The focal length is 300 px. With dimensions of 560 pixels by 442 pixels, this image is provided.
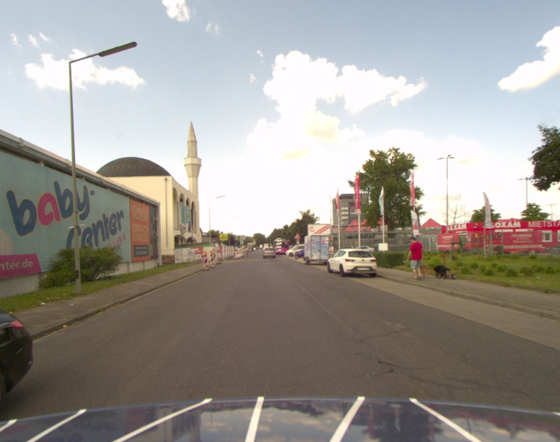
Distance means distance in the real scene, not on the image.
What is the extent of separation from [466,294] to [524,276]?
491 centimetres

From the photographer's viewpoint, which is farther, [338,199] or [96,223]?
[338,199]

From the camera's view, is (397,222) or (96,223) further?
(397,222)

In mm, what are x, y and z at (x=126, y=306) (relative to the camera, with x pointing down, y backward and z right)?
(2756, -8977, -4928)

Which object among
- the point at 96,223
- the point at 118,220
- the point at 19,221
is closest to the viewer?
the point at 19,221

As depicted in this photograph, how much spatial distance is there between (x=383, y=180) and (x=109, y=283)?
59.6 meters

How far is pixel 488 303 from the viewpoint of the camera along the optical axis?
8.48 m

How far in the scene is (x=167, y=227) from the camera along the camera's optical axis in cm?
4020

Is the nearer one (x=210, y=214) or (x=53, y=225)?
(x=53, y=225)

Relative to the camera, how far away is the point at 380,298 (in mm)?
9617

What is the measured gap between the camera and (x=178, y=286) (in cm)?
1364

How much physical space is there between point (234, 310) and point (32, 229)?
1394 centimetres

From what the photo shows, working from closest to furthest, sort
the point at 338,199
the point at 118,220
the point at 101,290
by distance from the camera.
the point at 101,290 < the point at 118,220 < the point at 338,199

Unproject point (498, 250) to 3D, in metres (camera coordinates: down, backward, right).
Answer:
(2.75, -27.43, 19.18)

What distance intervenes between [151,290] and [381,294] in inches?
360

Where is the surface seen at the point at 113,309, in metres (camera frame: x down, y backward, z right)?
(2.68, -8.47, -5.07)

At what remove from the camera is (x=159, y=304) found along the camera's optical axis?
353 inches

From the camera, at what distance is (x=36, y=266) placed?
1484 cm

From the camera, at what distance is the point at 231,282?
14011 mm

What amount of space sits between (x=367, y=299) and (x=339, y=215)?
45338 millimetres

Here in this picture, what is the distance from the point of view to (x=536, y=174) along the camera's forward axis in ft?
49.0

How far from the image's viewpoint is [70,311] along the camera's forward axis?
26.0 feet

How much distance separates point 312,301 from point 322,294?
1382mm
